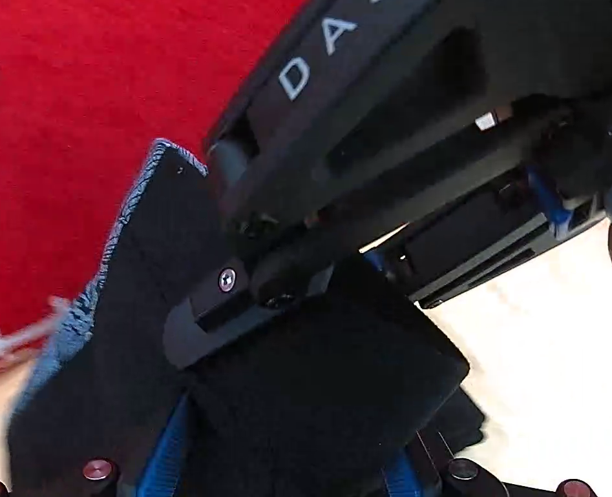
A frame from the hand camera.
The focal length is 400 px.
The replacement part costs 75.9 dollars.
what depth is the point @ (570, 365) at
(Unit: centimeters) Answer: 24.6 centimetres
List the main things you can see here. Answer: Black robot gripper parts, dark fabric with a blue edge, red surface, pale surface
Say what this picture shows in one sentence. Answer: Black robotic gripper parts are close to a dark piece of fabric, with a red surface and a pale surface in the background.
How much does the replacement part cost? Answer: The replacement part costs 75.9 dollars.
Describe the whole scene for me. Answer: A black robotic arm or gripper with white lettering reaches in from the upper right over a piece of dark fabric with a blue-and-white edge. Behind it is a bright red surface on the left and a pale, brightly lit surface on the right. More black gripper parts with blue pieces and screws show along the bottom edge.
